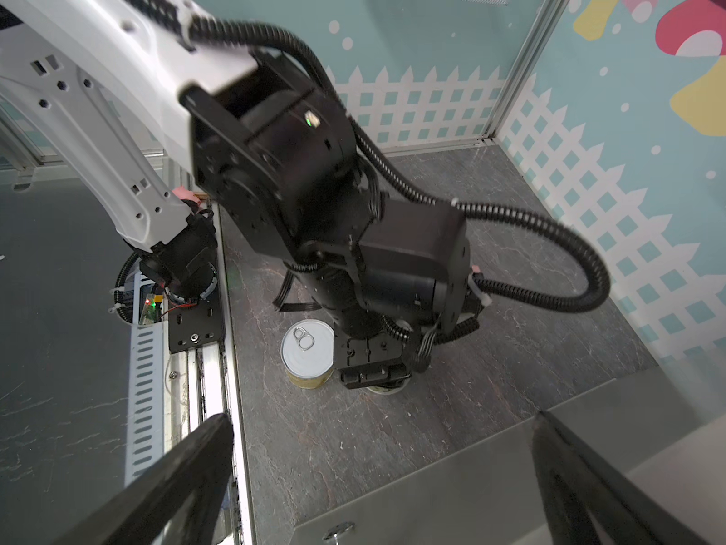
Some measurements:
- distance camera pixel 213,317
Answer in m. Roughly is fine.
- ~0.48 metres
- Which has more distance from the camera: pixel 332,458 or pixel 432,232?
- Pixel 332,458
- Depth order question: does pixel 536,339 come after pixel 247,446 going away from the camera? Answer yes or no.
- Yes
